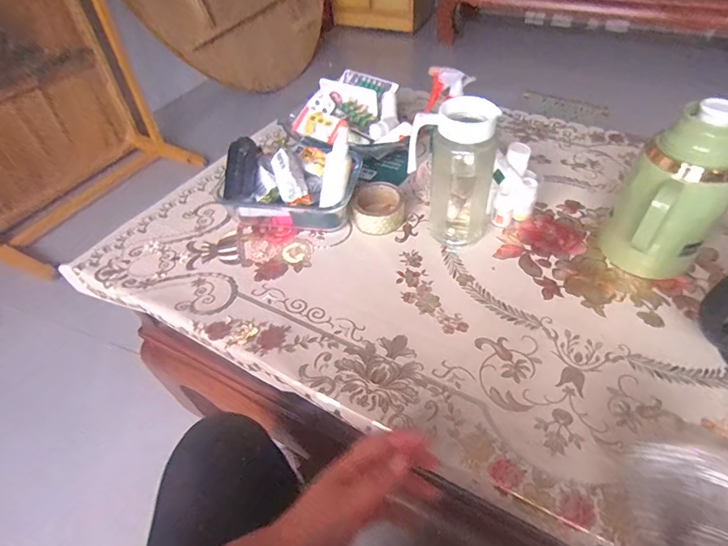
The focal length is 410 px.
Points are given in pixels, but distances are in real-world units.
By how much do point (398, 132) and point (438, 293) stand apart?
12.67 inches

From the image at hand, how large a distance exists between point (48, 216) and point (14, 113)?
331 millimetres

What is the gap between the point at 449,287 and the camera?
57.6 centimetres

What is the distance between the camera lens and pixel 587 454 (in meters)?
0.41

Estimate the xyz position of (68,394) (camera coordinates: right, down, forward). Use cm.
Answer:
(-79.3, 33.1, 121.5)

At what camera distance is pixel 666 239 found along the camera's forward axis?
0.51 m

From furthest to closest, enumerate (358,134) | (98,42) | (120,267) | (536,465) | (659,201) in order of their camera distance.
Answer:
1. (98,42)
2. (358,134)
3. (120,267)
4. (659,201)
5. (536,465)

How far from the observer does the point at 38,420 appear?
3.906 ft

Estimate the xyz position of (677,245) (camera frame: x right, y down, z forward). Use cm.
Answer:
(42.3, -3.7, 50.9)

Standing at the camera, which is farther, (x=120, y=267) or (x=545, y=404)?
(x=120, y=267)

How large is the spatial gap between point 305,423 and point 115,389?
789mm

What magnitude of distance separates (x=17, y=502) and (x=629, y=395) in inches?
59.40

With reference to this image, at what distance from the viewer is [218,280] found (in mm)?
629

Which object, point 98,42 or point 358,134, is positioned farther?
point 98,42

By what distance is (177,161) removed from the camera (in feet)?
5.67

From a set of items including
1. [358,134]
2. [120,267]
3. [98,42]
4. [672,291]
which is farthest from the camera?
[98,42]

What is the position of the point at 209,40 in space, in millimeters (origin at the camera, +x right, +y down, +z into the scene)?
(-618, -948, 1759)

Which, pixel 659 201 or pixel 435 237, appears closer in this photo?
pixel 659 201

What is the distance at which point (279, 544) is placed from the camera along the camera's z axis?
331 millimetres

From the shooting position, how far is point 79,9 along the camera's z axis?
1389mm

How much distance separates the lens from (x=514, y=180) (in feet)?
1.98

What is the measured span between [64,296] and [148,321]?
0.94 meters

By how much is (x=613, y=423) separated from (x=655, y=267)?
250 millimetres
